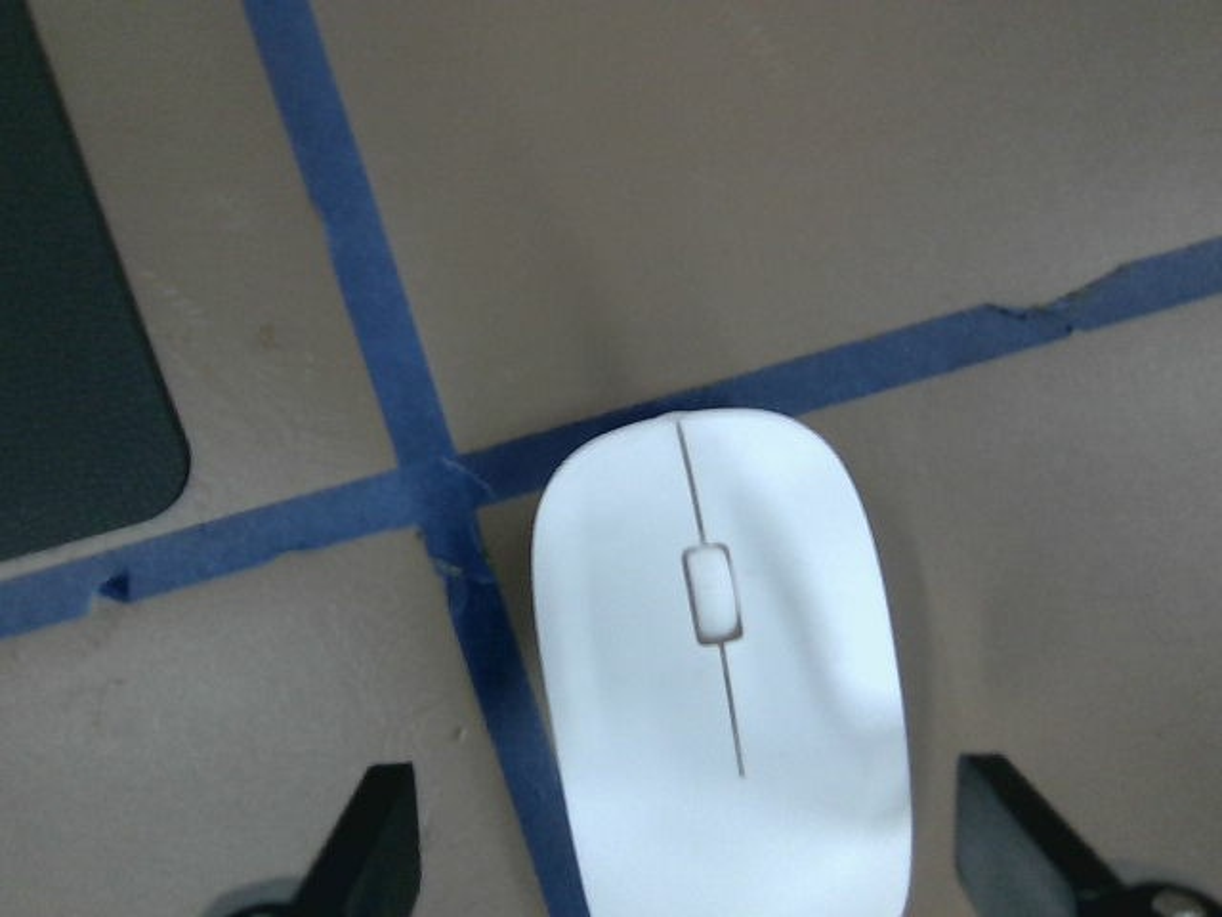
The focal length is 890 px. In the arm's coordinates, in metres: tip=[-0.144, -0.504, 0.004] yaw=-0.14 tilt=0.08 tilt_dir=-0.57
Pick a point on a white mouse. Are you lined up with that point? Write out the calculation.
White mouse: at (715, 621)
Spot straight below the gripper: (680, 778)
Offset right in the picture ≈ 0.004 m
Offset up in the picture ≈ 0.033 m
Picture right, in the arm's axes = (cos(yaw), sin(yaw)) = (cos(-0.14), sin(-0.14)) = (0.990, -0.140)
Picture up, in the arm's axes = (-sin(yaw), cos(yaw)) = (0.140, 0.990)
Move = offset right × picture right + offset up × picture up = 0.004 × (0.990, -0.140) + 0.033 × (0.140, 0.990) = (0.009, 0.032) m
Goal = tip + move = (-0.144, -0.504) + (0.009, 0.032) = (-0.135, -0.472) m
Length of the move = √(0.009² + 0.032²) = 0.033 m
Lined up (within 0.02 m)? 0.033 ≥ 0.02, so no
